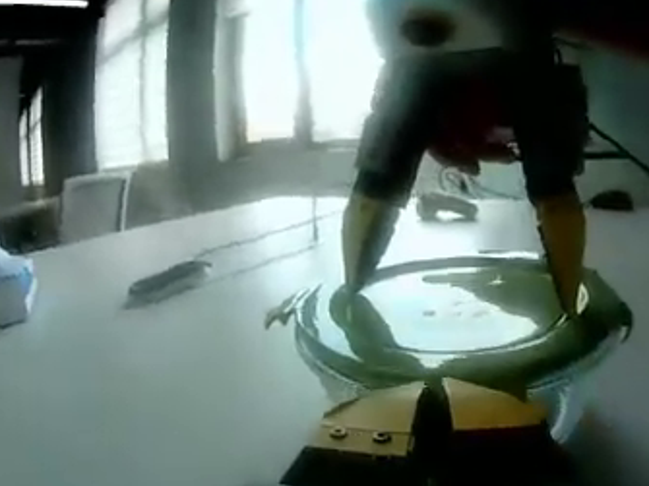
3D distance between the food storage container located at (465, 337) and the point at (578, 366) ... 5.0 centimetres
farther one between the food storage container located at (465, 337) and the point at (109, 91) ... the point at (109, 91)
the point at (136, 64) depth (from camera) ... 310.5 centimetres
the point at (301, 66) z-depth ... 192.2 centimetres
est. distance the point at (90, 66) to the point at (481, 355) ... 502.9 centimetres
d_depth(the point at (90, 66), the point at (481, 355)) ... 368.3 centimetres
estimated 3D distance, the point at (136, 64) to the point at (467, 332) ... 375.9 centimetres
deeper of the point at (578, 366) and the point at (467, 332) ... the point at (467, 332)
